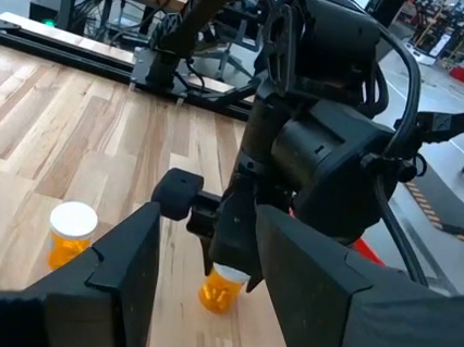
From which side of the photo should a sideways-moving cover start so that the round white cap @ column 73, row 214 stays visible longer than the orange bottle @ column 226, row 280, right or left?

right

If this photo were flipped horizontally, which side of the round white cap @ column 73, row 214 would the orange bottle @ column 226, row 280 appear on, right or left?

left

